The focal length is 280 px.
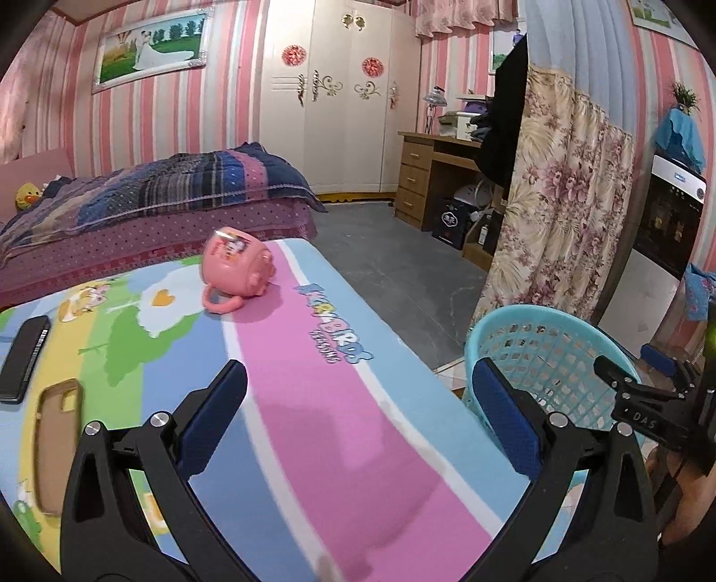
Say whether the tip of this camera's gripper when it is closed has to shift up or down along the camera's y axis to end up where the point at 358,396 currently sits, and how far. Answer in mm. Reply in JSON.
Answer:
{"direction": "down", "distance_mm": 57}

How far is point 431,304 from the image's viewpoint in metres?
1.236

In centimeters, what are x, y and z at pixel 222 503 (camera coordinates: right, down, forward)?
(-9.0, 14.4, 12.3)

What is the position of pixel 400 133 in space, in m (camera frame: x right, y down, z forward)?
(0.341, -1.218, 1.977)

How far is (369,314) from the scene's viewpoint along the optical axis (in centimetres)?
31.5

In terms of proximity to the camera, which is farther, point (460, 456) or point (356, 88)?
point (356, 88)

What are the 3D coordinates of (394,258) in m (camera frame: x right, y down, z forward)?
(0.216, -0.159, 1.623)

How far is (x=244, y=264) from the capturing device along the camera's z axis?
0.936 ft

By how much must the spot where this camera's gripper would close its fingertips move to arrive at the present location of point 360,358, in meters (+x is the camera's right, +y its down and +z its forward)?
(0.003, 0.033, 0.120)

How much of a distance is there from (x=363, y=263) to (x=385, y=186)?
1501 mm

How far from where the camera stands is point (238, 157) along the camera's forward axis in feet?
4.124

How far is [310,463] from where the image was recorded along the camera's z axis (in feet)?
0.532

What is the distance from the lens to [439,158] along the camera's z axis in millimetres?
1714

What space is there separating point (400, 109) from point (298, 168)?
1.204 m

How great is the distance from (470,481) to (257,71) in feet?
10.501

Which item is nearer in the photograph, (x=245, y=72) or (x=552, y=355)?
(x=552, y=355)

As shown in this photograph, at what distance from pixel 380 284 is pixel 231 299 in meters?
1.089

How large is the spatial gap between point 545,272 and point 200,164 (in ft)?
4.979

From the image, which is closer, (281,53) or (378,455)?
(378,455)

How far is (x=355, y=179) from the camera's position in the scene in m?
2.554

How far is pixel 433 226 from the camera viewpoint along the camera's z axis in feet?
6.716

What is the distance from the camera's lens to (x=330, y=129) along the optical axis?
7.199 feet

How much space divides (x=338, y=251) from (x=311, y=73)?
165.5 cm

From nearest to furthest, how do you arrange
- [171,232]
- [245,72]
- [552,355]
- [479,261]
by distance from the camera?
[552,355]
[171,232]
[479,261]
[245,72]

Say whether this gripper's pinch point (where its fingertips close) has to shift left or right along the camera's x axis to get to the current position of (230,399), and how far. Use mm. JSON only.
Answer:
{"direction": "left", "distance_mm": 49}

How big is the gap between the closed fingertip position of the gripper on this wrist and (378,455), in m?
0.097

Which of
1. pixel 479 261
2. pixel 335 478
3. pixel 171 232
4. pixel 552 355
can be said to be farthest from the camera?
pixel 479 261
